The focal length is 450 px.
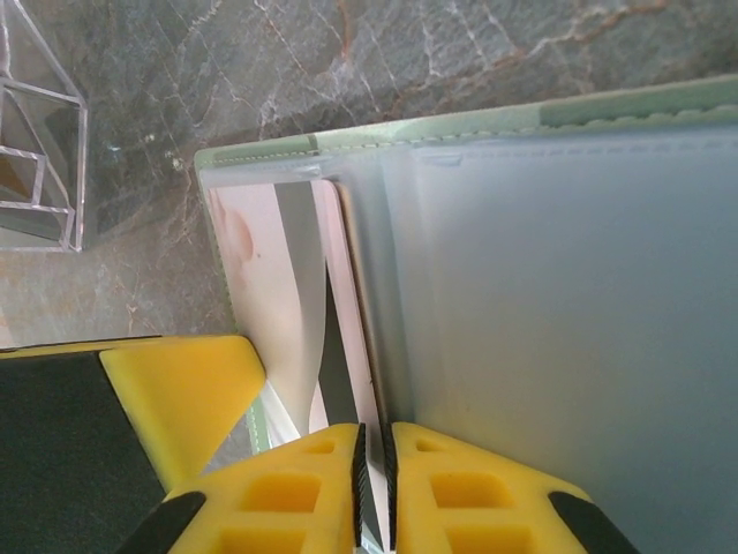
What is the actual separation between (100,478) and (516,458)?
0.080m

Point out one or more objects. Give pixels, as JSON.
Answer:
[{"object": "clear sleeve", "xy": [554, 323]}, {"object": "clear box", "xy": [39, 149]}]

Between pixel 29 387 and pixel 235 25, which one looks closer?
pixel 29 387

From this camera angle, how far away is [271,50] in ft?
0.333

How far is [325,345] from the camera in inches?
3.85

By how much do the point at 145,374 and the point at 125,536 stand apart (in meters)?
0.032

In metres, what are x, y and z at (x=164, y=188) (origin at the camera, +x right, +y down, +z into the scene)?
(-0.073, -0.029, 0.156)

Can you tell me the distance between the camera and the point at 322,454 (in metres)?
0.075

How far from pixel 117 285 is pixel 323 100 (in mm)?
174

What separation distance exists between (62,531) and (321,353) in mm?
59

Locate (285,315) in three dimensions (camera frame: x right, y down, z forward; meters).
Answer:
(-0.021, 0.010, 0.105)

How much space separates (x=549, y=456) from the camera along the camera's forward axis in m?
0.073

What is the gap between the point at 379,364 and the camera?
0.092 meters

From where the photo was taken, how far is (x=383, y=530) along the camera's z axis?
3.90 inches

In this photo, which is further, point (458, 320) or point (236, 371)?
point (236, 371)

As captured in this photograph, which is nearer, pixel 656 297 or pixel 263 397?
pixel 656 297

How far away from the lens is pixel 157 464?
3.65 inches

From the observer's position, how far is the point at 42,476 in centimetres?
8.6
